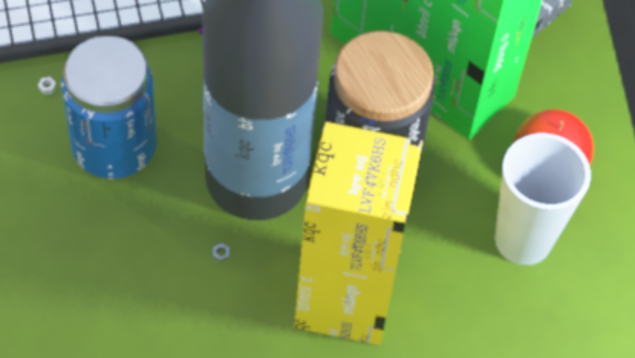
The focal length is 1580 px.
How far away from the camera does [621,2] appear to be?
7.807 ft

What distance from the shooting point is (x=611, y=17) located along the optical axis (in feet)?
8.009

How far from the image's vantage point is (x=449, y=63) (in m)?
1.316

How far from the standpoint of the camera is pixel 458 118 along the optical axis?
4.472 ft

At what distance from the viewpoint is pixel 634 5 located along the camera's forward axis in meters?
2.319

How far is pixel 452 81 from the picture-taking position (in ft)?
4.367

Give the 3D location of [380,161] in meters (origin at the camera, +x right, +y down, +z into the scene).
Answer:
(0.045, -0.013, 1.119)

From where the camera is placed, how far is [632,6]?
232.7 cm

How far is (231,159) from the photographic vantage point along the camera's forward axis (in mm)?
1249

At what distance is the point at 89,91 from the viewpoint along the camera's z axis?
4.079 feet
